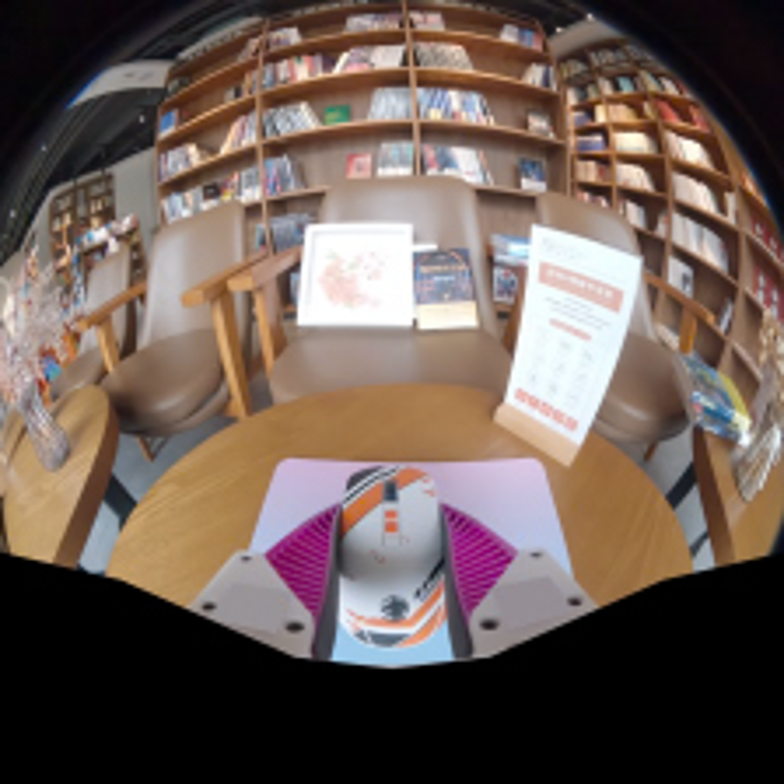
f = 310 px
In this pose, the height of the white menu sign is 20.2 cm.
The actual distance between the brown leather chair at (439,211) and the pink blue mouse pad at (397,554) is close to 88.3 cm.
